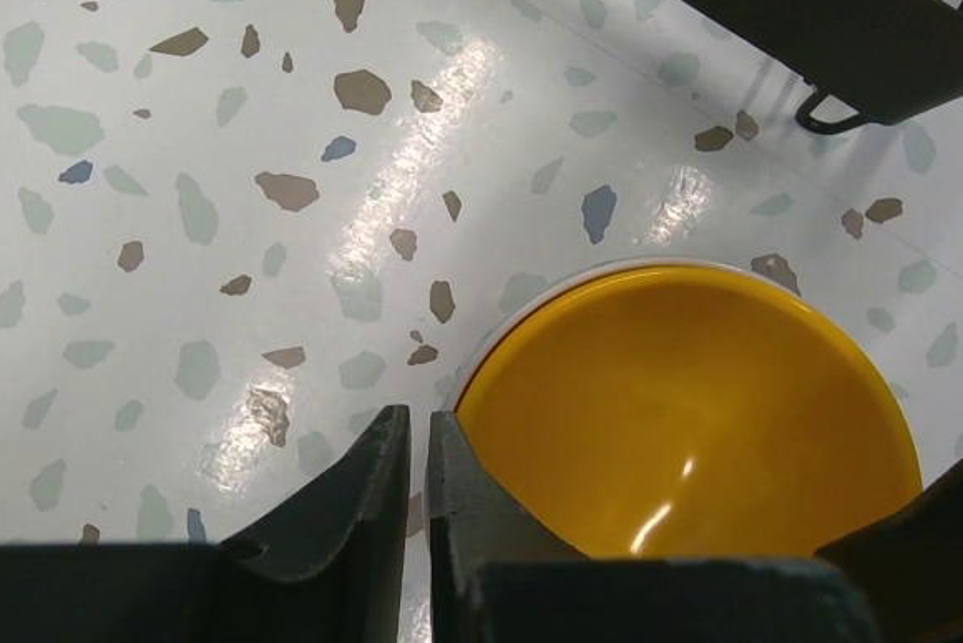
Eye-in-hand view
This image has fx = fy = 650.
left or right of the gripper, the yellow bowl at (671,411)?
Right.
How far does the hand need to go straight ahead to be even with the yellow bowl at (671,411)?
2 centimetres.
